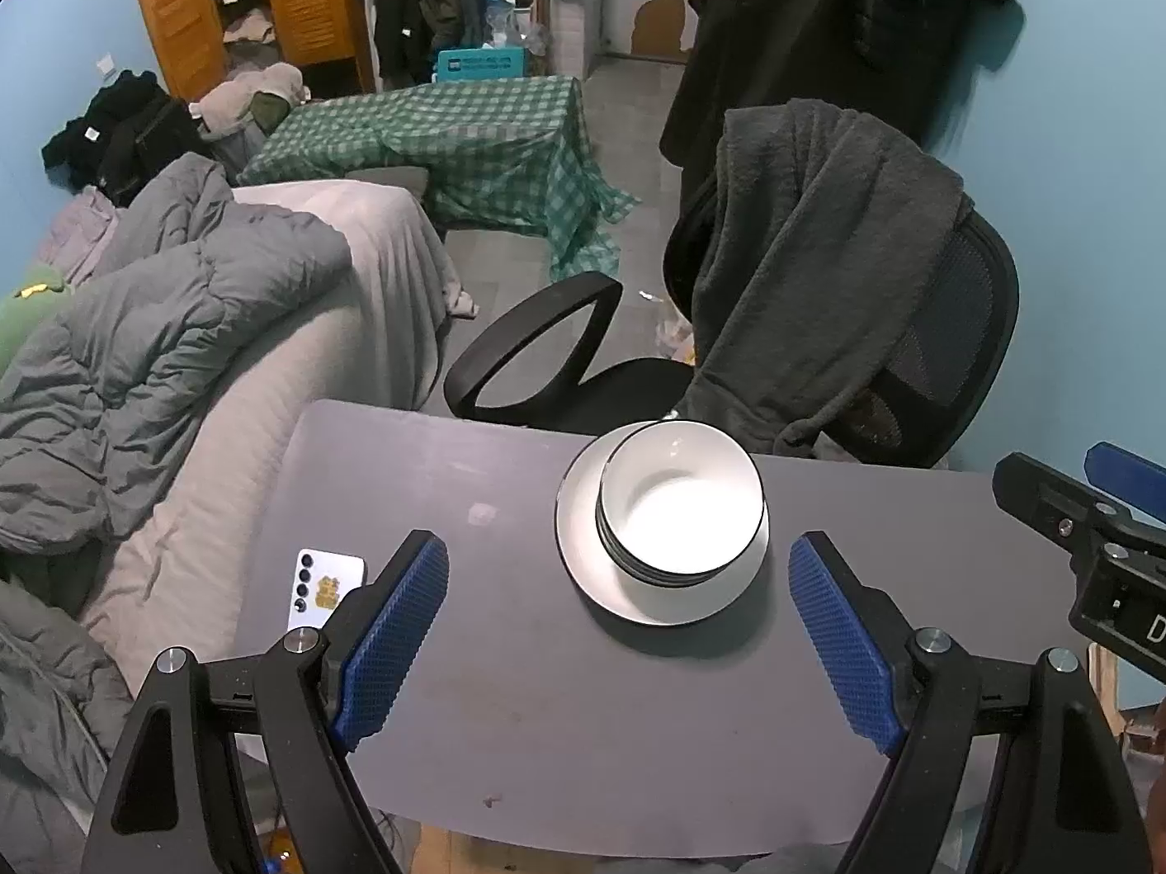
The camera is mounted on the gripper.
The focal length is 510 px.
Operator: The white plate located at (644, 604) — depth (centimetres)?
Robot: 34.2
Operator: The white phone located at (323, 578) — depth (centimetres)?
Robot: 36.8
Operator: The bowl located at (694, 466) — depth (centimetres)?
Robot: 34.2
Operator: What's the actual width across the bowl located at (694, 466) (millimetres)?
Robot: 107
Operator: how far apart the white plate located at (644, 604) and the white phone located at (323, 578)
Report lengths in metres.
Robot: 0.276
